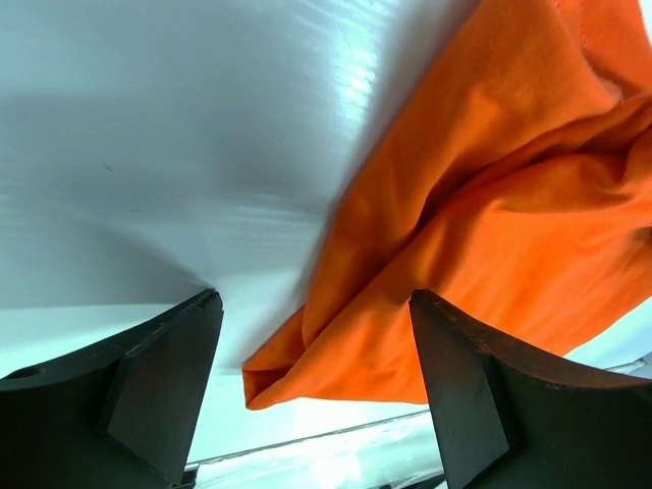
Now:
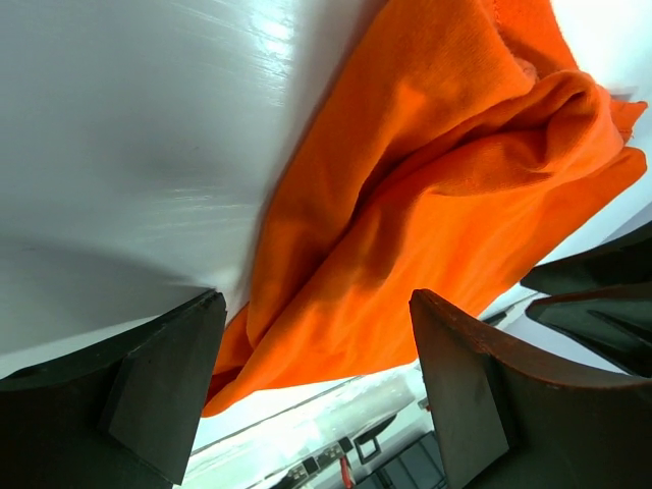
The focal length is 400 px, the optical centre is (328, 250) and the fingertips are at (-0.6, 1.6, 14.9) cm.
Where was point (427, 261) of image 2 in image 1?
[492, 289]
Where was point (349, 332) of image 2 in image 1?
[403, 350]
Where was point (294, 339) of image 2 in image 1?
[346, 346]
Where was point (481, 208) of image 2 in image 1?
[555, 237]
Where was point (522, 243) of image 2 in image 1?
[604, 291]
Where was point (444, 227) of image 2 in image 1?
[516, 255]
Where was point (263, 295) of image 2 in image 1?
[319, 298]
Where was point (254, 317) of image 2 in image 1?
[309, 318]
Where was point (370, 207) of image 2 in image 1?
[436, 217]
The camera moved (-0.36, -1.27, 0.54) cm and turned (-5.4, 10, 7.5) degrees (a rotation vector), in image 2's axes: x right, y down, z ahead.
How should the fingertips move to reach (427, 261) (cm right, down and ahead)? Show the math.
Match in image 1: (492, 289)
Lens distortion: small
With the camera's turn undone = (492, 289) rotated by (5.4, -10, -7.5) degrees = (416, 234)
Parallax in y = 234 - 261 = -27 px
Pixels from centre = 234 - 250 = -16 px
Depth = (focal length × move down - pixels from centre × move ahead) / parallax = (400 × (-1.27) - (-16) × 0.54) / (-27) = (-508 - (-8.64)) / (-27) = -499.36 / (-27) = 18.5 cm
Right of the camera = (x - centre x) × depth / focal length = (427 - 328) × 18.5 / 400 = 4.6 cm
Down from the camera = (y - centre y) × depth / focal length = (261 - 250) × 18.5 / 400 = 0.5 cm
From the fingertips = (right, down, depth) - fingertips = (4.6, 0.5, 18.5) - (-0.6, 1.6, 14.9) = (5.2, -1.1, 3.6) cm
Would the fingertips close on that exact spot? no
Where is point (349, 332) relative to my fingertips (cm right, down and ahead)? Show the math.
Match in image 1: (403, 350)
Lens distortion: small
With the camera's turn undone = (403, 350) rotated by (5.4, -10, -7.5) degrees = (341, 304)
Parallax in y = 304 - 332 = -28 px
Pixels from centre = 304 - 250 = 54 px
Depth = (focal length × move down - pixels from centre × move ahead) / parallax = (400 × (-1.27) - 54 × 0.54) / (-28) = (-508 - 29.16) / (-28) = -537.16 / (-28) = 19.2 cm
Right of the camera = (x - centre x) × depth / focal length = (349 - 328) × 19.2 / 400 = 1.0 cm
Down from the camera = (y - centre y) × depth / focal length = (332 - 250) × 19.2 / 400 = 3.9 cm
From the fingertips = (right, down, depth) - fingertips = (1.0, 3.9, 19.2) - (-0.6, 1.6, 14.9) = (1.6, 2.3, 4.3) cm
Would the fingertips close on that exact spot? no
